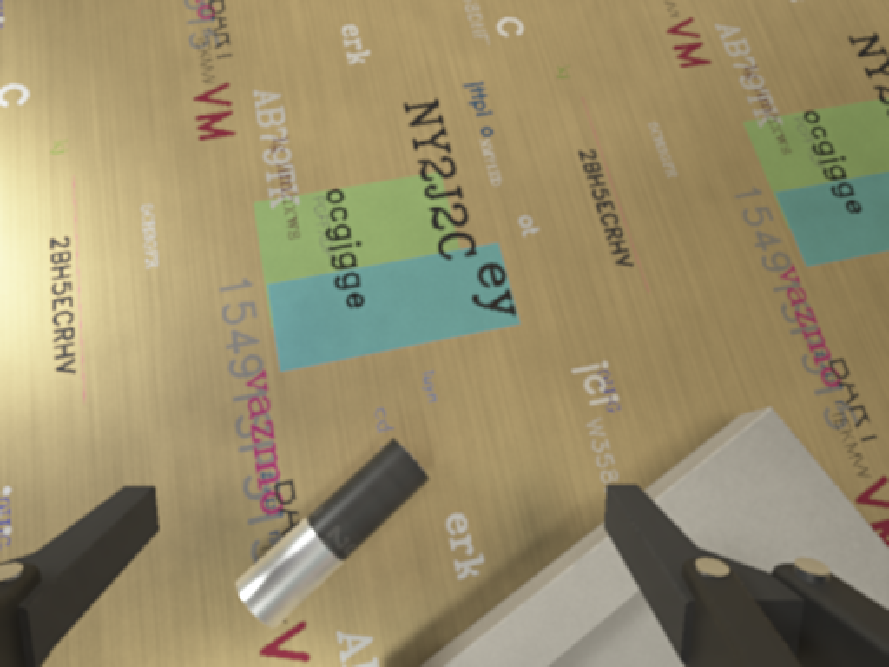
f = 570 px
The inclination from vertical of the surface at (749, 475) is 90 deg.
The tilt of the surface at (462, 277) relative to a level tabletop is 0 deg.
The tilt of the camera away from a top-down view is 17 deg.
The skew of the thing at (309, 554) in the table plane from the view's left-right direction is 43 deg.
